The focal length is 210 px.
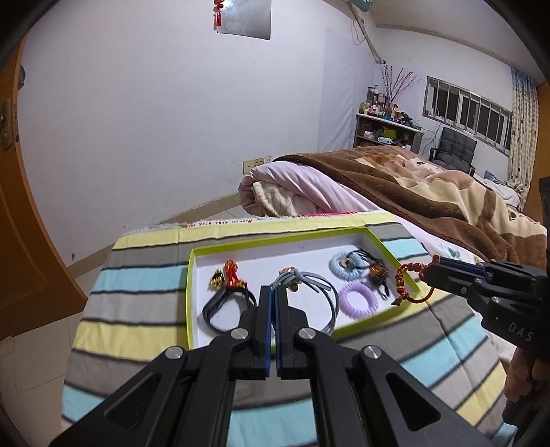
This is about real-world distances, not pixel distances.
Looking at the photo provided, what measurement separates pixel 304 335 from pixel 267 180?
61.2 centimetres

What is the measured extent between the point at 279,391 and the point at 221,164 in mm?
1281

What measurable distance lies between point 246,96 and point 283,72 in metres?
0.362

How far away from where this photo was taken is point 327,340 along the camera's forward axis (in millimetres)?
72

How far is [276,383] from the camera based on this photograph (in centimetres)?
16.9

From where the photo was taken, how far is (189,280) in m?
0.235

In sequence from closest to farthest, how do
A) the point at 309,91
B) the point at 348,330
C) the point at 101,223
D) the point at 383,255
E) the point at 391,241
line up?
the point at 348,330 → the point at 383,255 → the point at 391,241 → the point at 101,223 → the point at 309,91

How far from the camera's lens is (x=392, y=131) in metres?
1.895

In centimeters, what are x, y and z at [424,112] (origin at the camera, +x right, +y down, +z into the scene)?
(176.4, -142.6, 164.7)

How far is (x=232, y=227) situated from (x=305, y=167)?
375 millimetres

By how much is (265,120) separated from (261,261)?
1278 millimetres

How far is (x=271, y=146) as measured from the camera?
1.440 meters

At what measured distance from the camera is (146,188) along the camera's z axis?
99.0cm

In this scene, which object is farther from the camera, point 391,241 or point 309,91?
point 309,91

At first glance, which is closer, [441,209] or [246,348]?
[246,348]

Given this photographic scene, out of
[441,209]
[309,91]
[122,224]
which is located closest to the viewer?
[441,209]

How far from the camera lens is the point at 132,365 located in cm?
16.0

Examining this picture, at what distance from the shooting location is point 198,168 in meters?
1.160

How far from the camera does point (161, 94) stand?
2.557 ft

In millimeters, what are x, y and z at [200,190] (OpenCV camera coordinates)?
(-444, -283, 1238)

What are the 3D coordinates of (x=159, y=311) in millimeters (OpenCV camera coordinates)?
(-140, 94, 225)

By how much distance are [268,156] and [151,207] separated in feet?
2.880

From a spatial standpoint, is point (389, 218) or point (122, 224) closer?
point (389, 218)
